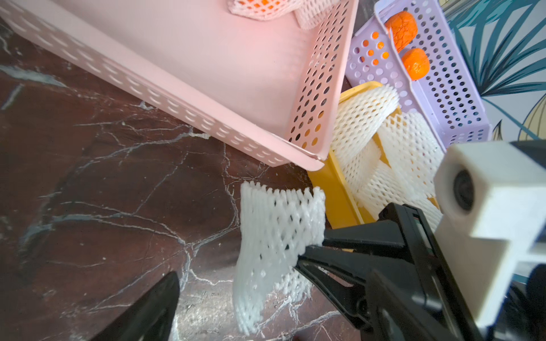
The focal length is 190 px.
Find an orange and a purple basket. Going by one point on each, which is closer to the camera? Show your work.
Orange: pixel (414, 59), depth ~ 38.9 cm
Purple basket: pixel (444, 96), depth ~ 44.5 cm
Compare the depths: 38.9 < 44.5
Answer: orange
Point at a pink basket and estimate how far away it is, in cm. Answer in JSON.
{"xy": [245, 77], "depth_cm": 23.3}
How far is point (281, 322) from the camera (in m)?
0.21
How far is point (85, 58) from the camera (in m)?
0.14
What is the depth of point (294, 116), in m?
0.24
